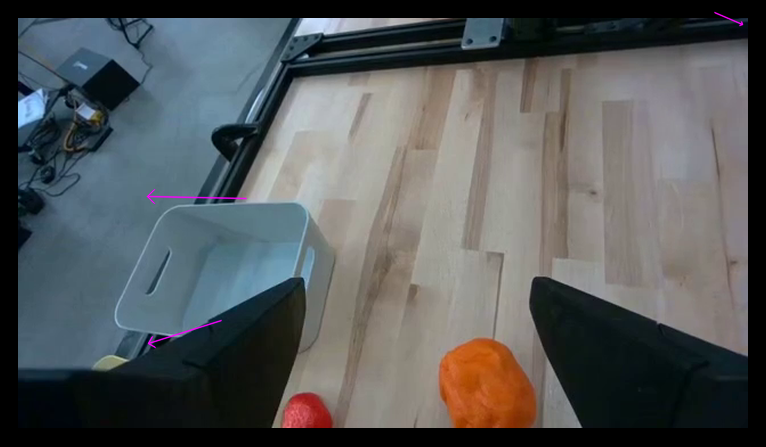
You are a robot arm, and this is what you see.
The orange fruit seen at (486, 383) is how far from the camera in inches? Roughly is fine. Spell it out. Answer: ten inches
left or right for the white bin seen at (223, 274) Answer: left
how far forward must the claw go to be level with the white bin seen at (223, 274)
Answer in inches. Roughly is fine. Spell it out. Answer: twelve inches
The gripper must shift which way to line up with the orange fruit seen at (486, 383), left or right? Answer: right
